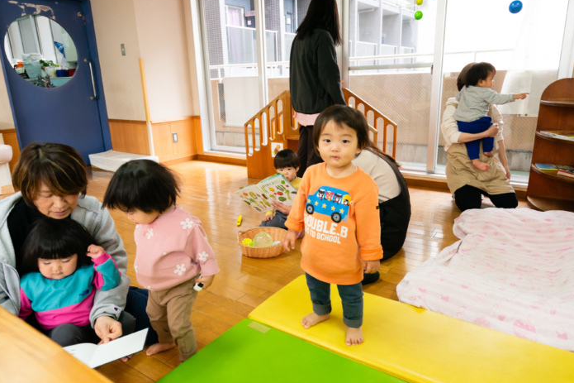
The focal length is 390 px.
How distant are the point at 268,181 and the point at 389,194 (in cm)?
74

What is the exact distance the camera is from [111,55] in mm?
5083

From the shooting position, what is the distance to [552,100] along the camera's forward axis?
286 cm

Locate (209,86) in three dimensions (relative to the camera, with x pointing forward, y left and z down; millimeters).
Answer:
(5369, 1069, -1445)

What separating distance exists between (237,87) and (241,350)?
4.33m

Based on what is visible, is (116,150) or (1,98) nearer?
(1,98)

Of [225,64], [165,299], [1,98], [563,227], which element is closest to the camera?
[165,299]

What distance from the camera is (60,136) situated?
5065mm

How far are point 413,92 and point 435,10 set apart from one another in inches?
29.0

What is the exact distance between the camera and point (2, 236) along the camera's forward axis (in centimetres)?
121

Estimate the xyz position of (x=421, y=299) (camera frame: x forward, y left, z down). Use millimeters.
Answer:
(1652, -576, 460)

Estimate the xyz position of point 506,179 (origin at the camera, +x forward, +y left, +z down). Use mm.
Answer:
(2986, -1700, -96)

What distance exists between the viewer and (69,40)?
501 cm

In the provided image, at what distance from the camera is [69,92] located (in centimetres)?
507

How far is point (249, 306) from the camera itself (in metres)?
1.81

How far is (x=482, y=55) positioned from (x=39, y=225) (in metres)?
3.57

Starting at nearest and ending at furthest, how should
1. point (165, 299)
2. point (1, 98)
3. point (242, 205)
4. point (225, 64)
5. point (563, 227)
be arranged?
point (165, 299) < point (563, 227) < point (242, 205) < point (1, 98) < point (225, 64)

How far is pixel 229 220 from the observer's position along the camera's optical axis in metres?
3.03

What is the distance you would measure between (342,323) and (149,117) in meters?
4.27

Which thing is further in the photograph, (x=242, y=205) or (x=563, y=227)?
(x=242, y=205)

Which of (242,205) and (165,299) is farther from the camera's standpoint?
(242,205)

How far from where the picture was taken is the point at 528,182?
3150mm

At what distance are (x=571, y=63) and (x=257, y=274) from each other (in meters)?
2.93
